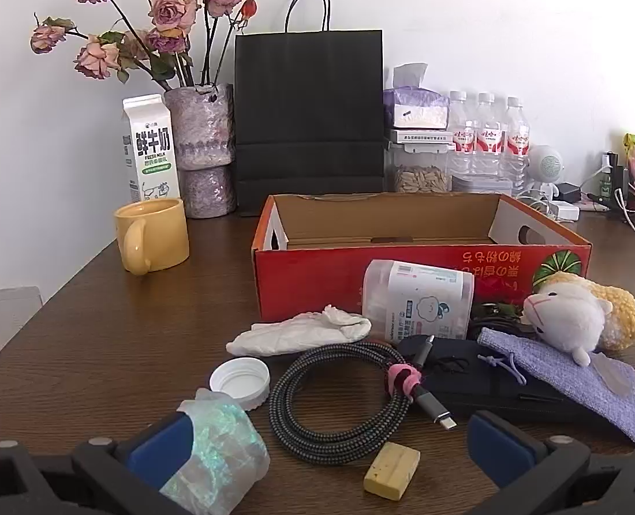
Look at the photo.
### How far does the camera sit from point (358, 155)?
724 mm

### How far does the camera sit from point (25, 415)?
263 mm

### How far does the camera sit from point (156, 406)?
279 mm

### How far does the camera sit from point (246, 149)?
724 mm

### How far does the camera sit from point (393, 474)?
203 mm

### How far does the camera sit from point (256, 180)?
741 mm

